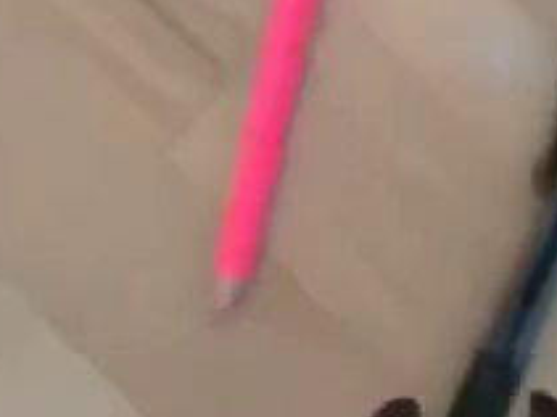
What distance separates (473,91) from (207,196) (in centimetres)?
5.7

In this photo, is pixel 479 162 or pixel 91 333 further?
pixel 91 333

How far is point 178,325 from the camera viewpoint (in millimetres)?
181

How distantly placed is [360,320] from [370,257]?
1.3cm

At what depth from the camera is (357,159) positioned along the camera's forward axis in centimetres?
16.7

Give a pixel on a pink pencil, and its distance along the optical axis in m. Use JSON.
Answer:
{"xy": [291, 43], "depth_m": 0.165}

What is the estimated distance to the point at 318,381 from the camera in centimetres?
17.5

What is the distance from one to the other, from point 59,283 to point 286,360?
0.051 metres

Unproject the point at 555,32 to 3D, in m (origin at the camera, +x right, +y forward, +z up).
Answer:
(0.051, 0.155, 0.032)

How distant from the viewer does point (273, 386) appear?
177mm

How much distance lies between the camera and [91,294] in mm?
184

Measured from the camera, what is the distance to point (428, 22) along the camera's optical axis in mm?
161

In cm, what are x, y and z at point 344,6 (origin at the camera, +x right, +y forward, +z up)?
(1.3, 16.4, 3.8)

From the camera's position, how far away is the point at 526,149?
0.159 m

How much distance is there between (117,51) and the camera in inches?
6.93

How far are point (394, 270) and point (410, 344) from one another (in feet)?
0.051

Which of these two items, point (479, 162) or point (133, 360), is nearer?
point (479, 162)
